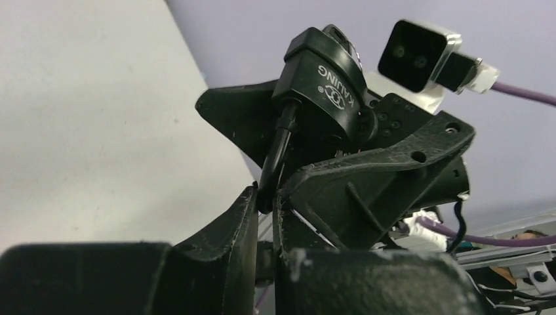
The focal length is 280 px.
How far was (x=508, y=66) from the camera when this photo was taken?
0.62m

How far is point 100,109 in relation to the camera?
516mm

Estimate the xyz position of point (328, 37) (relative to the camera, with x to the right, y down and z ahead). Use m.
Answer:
(0.031, -0.074, 0.168)

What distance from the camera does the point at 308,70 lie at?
0.16 meters

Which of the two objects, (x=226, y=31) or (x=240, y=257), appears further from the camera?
(x=226, y=31)

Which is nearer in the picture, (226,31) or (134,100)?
(134,100)

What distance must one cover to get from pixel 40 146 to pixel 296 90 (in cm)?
45.0

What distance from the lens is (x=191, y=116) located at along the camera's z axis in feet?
2.35

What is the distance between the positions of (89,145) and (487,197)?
0.90 meters

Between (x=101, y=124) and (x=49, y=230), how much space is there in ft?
0.66

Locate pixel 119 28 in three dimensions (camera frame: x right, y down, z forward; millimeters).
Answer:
(-347, -292, 619)

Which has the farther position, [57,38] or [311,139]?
[57,38]

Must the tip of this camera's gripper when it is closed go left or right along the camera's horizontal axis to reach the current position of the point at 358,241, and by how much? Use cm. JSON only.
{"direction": "right", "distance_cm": 4.9}

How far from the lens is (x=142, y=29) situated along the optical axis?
26.76 inches

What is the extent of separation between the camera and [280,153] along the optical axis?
0.15 metres

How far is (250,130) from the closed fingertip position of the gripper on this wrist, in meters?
0.05

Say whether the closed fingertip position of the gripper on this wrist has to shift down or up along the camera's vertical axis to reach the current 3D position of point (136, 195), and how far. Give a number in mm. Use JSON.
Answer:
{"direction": "down", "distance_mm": 46}

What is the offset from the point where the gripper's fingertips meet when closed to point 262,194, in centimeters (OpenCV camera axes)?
(-0.2, 0.0, -0.9)

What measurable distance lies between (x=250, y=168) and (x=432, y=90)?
2.294ft

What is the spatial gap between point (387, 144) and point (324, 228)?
0.240 feet

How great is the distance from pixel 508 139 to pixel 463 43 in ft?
0.82

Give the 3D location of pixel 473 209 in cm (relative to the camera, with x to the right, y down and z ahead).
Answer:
(51.8, 12.7, 73.7)

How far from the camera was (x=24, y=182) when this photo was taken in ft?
1.26

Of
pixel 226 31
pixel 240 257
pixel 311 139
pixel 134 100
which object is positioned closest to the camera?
pixel 240 257

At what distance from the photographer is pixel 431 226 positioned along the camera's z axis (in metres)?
0.41

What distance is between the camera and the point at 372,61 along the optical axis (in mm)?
695

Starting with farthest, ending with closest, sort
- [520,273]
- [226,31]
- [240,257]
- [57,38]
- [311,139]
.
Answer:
[226,31] → [520,273] → [57,38] → [311,139] → [240,257]
